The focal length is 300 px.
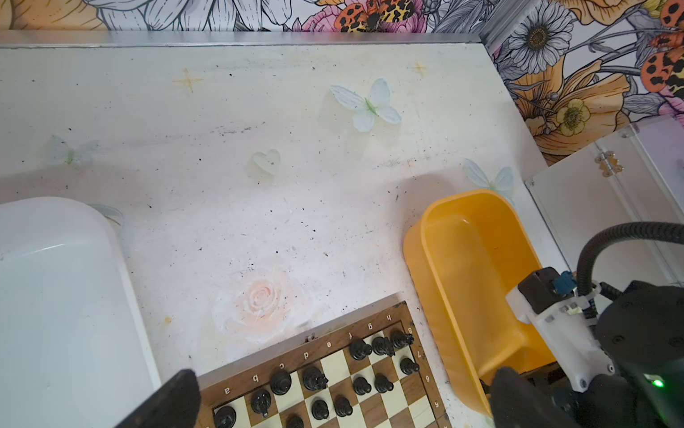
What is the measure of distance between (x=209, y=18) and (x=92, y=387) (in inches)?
16.88

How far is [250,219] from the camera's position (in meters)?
0.350

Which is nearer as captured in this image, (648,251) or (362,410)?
(362,410)

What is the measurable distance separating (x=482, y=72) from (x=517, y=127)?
12.4cm

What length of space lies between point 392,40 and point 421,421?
568mm

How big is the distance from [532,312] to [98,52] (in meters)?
0.540

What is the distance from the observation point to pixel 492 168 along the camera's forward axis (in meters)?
0.515

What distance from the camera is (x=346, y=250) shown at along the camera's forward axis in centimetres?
37.6

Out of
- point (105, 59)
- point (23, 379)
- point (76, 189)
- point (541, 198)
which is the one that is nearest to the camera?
point (23, 379)

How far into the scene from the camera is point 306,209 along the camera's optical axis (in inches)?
14.85

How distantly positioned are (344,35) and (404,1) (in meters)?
0.119

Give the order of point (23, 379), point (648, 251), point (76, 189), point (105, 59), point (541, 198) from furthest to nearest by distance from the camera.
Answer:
point (541, 198) > point (648, 251) > point (105, 59) > point (76, 189) > point (23, 379)

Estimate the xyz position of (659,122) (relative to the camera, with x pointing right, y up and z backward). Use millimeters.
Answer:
(450, 120, -419)

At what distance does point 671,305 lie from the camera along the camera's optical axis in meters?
0.167

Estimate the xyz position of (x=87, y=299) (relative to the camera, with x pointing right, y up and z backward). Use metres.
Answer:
(-0.228, -0.072, -0.273)

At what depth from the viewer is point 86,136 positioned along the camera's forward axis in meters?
0.324

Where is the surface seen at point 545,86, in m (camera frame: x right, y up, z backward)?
(0.420, 0.245, -0.616)

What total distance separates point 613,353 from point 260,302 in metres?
0.289

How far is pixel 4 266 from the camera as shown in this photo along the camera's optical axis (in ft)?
0.856

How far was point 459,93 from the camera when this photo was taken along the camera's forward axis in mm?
555

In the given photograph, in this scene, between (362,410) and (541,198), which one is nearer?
(362,410)

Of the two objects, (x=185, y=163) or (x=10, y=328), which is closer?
(x=10, y=328)

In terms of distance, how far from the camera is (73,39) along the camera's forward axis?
0.360m
